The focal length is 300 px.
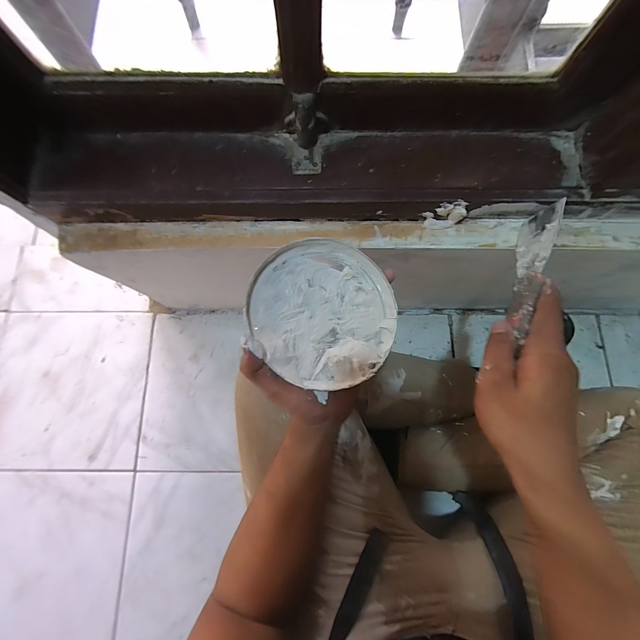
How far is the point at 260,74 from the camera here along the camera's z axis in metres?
0.285

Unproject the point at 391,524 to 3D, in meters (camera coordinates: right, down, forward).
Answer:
(0.095, 0.271, 0.404)

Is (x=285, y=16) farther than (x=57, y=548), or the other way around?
(x=57, y=548)

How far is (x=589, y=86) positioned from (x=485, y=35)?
0.526 feet

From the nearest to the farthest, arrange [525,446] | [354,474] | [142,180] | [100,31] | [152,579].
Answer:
[525,446] < [142,180] < [354,474] < [152,579] < [100,31]

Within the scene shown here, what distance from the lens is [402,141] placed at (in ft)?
1.090

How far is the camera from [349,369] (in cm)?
29.5

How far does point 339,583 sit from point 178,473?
0.357 m

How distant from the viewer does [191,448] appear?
23.12 inches

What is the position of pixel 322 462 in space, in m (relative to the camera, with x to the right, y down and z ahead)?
(0.003, 0.157, 0.335)

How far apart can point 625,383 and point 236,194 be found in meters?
0.821

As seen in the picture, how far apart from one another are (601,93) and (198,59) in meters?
0.956

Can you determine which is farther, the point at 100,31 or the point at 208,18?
the point at 208,18

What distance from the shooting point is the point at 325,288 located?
0.317 m

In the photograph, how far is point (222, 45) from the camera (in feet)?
2.919

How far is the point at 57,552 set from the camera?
0.558 metres

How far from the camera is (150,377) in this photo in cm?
61.2

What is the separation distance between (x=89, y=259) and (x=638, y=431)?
2.404 ft

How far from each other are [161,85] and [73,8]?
28.1 cm

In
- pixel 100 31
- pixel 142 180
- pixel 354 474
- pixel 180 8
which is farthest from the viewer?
pixel 180 8

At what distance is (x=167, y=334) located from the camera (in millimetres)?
632

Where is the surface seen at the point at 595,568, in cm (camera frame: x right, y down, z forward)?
(19.7, 17.8, 21.7)

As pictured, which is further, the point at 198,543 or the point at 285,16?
the point at 198,543
